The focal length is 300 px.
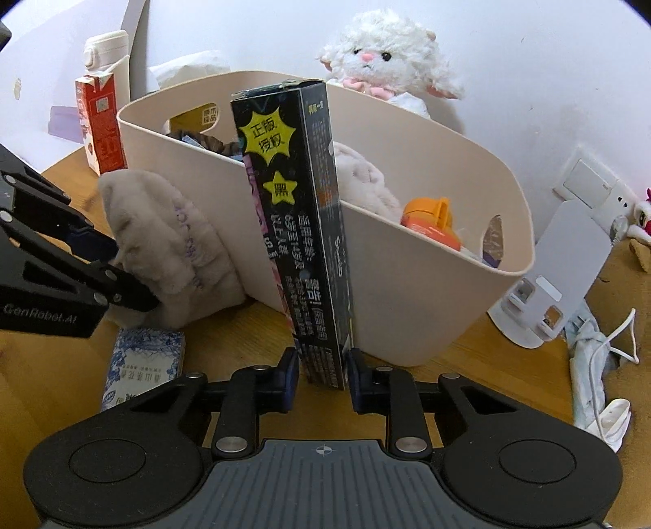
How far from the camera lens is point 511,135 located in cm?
31.5

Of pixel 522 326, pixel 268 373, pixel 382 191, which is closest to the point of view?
pixel 268 373

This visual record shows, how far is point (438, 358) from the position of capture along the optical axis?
8.67 inches

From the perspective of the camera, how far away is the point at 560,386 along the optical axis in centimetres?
22.2

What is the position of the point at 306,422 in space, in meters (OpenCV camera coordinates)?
(-0.010, 0.083, 0.172)

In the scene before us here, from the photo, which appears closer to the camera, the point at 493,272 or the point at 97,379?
the point at 493,272

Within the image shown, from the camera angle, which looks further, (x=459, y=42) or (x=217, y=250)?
(x=459, y=42)

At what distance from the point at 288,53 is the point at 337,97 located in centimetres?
19.3

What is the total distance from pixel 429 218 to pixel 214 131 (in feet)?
0.792

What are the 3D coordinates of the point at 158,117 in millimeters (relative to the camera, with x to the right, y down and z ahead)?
(-138, -142, 200)

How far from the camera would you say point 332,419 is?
0.578 feet

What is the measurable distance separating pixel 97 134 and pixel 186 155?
24.9 centimetres

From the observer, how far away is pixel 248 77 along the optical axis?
264 mm

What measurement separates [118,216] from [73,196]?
243mm

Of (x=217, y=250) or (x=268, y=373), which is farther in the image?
(x=217, y=250)

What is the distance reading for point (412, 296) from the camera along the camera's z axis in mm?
140

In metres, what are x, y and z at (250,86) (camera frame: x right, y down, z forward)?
(-0.078, -0.216, 0.272)

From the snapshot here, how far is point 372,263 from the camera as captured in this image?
0.134 m

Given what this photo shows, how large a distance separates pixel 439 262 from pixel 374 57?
0.830ft

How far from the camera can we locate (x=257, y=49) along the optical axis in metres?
0.361

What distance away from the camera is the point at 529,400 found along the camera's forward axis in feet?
0.681

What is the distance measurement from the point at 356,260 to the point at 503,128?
35.1 cm

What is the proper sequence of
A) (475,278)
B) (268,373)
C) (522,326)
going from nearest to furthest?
(268,373)
(475,278)
(522,326)
